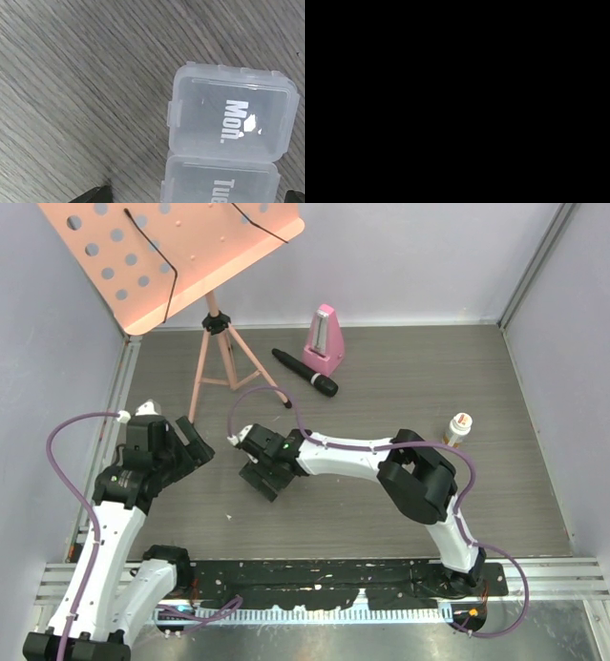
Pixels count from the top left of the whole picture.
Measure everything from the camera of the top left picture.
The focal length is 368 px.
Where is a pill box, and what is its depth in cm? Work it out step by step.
Location: (225, 158)
Endpoints: (169, 143), (282, 155)
Span in pixels = √((282 − 169)² + (155 − 143)²) = 114 px
Real span ≈ 3.9 cm
Distance from the camera = focal length × real span / span in pixels = 368 × 3.9 / 114 = 12.6 cm
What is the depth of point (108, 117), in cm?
13.8
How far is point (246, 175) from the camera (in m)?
0.130
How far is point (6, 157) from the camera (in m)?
0.142
